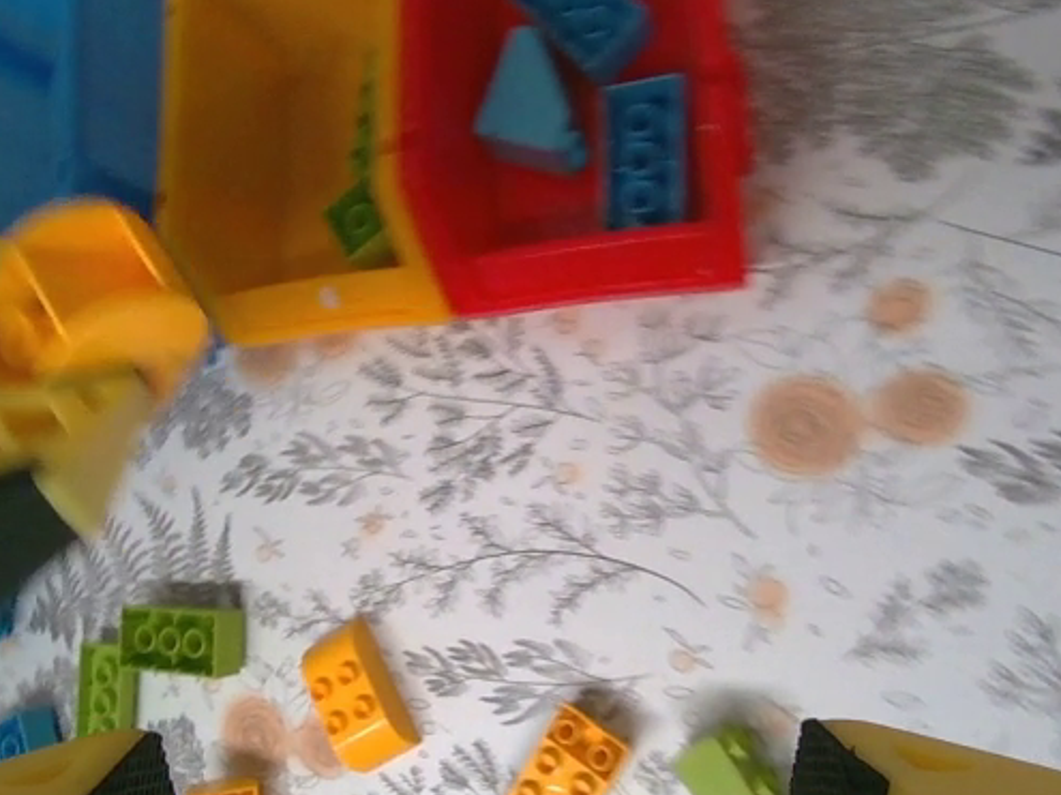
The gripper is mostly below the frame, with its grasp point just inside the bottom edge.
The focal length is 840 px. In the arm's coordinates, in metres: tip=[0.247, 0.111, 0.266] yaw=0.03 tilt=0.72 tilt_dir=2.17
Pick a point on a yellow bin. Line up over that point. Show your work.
Yellow bin: at (294, 301)
Where the gripper would land: (755, 623)
Gap right in the picture ≈ -0.182 m
Gap up in the picture ≈ 0.143 m
Picture right, in the arm's axes = (cos(yaw), sin(yaw)) = (cos(0.03), sin(0.03)) = (1.000, 0.030)
Picture up, in the arm's axes = (-sin(yaw), cos(yaw)) = (-0.030, 1.000)
Move = gap right · picture right + gap up · picture up = -0.182 · (1.000, 0.030) + 0.143 · (-0.030, 1.000) = (-0.186, 0.138) m
New position = tip + move = (0.247, 0.111) + (-0.186, 0.138) = (0.061, 0.249) m
Length of the move = √((-0.186)² + 0.138²) = 0.232 m
Lined up before the move (within 0.02 m)? 0.232 ≥ 0.02, so no
